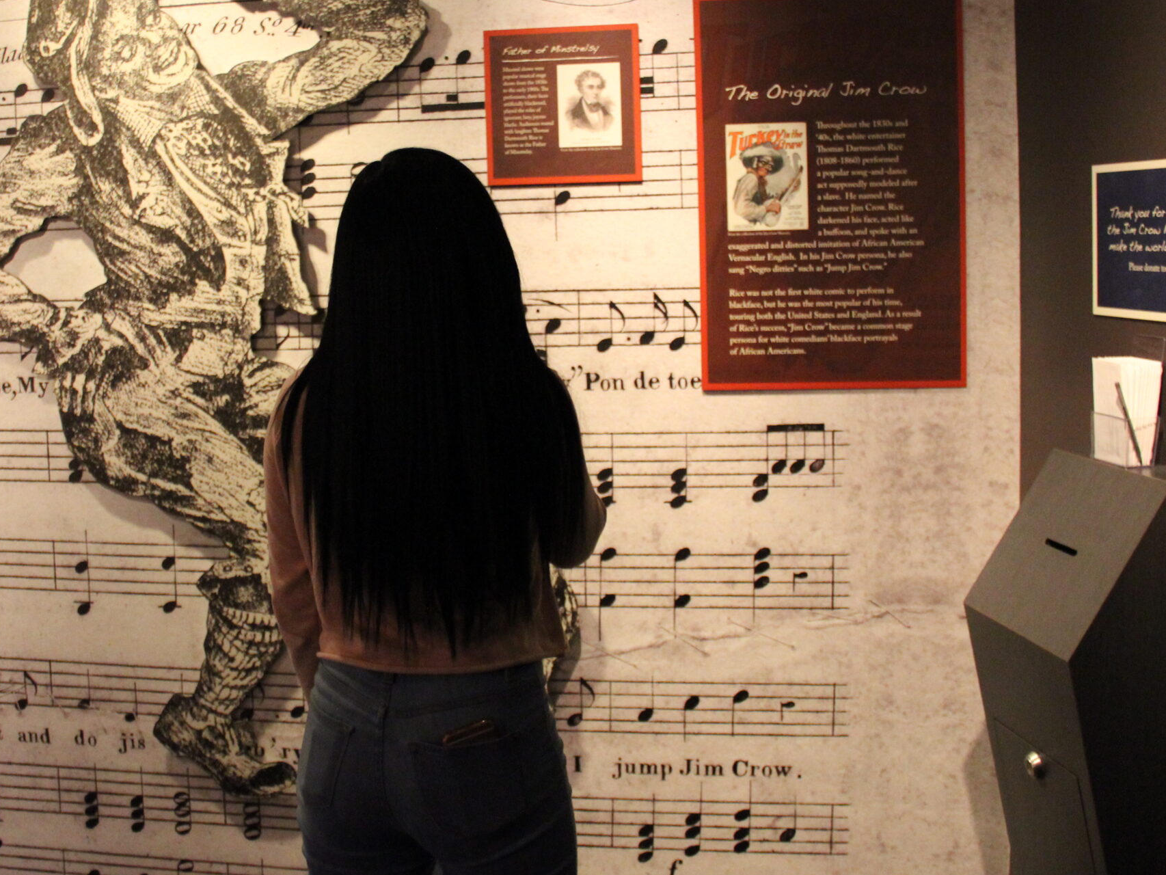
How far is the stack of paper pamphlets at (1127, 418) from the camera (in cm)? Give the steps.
Edges: (1127, 356), (1127, 466)
Actual size ≈ 19.2 cm
Apparent size = 466 - 356 = 110 px
Focal length ≈ 980 px
Distance from the camera = focal length · actual size / apparent size = 980 · 19.2 / 110 = 171.1 cm
